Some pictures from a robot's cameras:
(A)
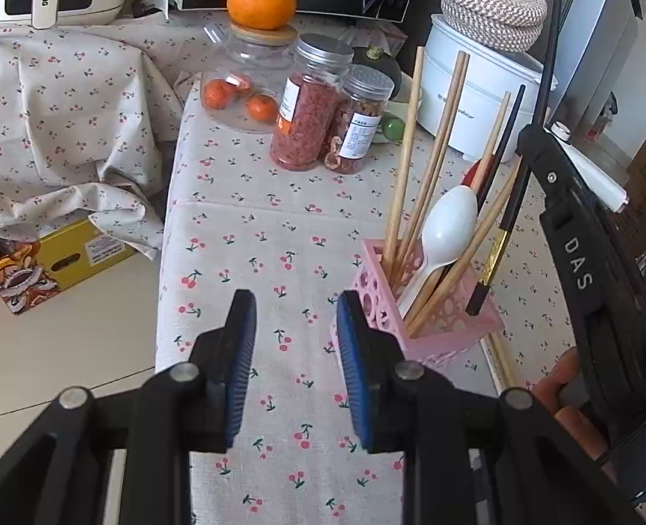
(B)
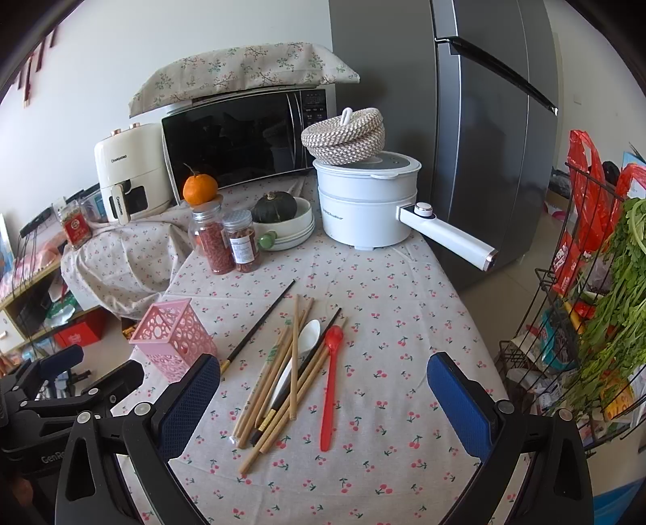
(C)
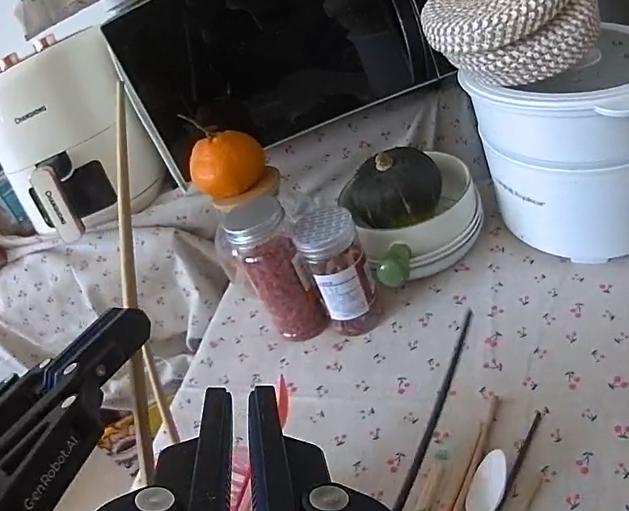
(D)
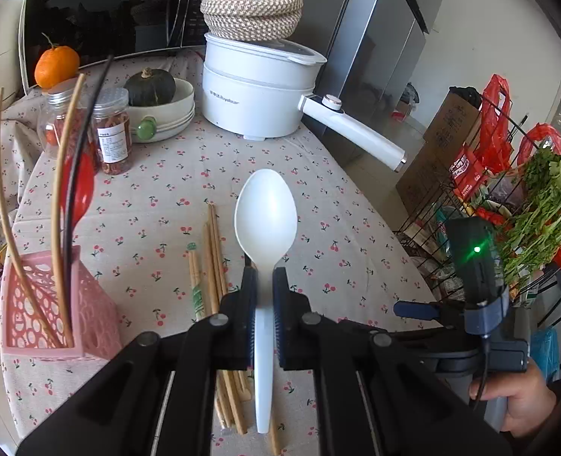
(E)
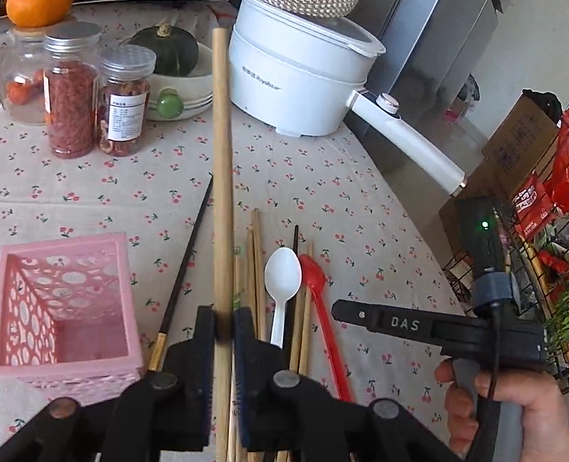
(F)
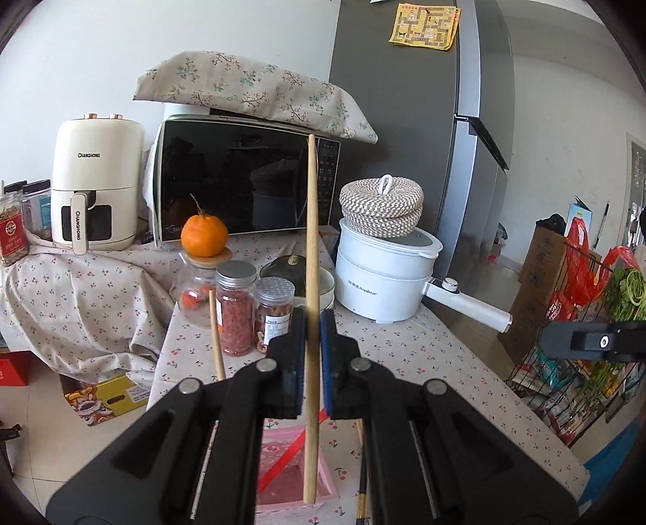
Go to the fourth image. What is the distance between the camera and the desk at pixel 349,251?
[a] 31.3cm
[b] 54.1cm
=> a
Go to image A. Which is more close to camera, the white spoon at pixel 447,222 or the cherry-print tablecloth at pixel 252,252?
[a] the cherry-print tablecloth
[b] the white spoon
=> b
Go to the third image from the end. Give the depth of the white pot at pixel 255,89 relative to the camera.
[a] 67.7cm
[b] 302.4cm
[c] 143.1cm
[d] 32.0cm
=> d
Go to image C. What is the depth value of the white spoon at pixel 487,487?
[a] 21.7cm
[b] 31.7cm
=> b
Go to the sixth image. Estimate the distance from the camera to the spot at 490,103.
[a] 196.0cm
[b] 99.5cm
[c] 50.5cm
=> c
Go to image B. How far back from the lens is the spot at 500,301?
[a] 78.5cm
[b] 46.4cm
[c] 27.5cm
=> a
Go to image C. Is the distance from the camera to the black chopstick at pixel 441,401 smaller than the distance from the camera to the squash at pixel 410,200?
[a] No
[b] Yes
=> b
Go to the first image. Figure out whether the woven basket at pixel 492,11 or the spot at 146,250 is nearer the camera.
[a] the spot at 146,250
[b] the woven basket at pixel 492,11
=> b
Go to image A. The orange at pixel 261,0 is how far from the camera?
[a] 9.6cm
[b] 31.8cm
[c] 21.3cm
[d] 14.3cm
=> b
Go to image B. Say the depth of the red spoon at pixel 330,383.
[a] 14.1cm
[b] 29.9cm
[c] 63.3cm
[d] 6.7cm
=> b
